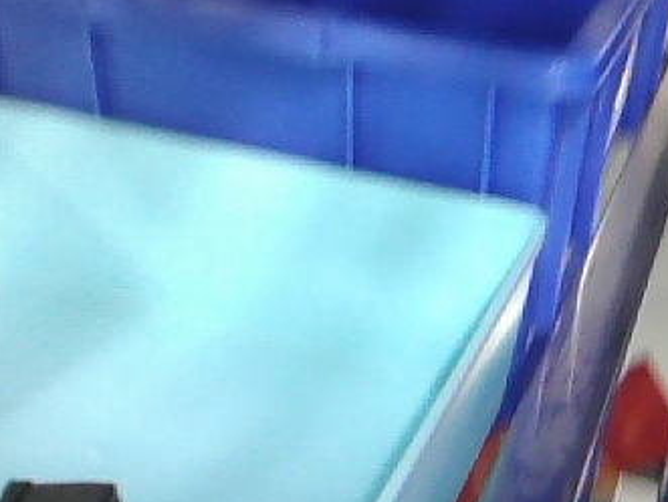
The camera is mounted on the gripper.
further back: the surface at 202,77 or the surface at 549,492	the surface at 202,77
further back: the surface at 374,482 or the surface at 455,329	the surface at 455,329
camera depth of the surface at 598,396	0.479 m
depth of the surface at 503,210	0.459 m
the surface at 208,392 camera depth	0.491 m
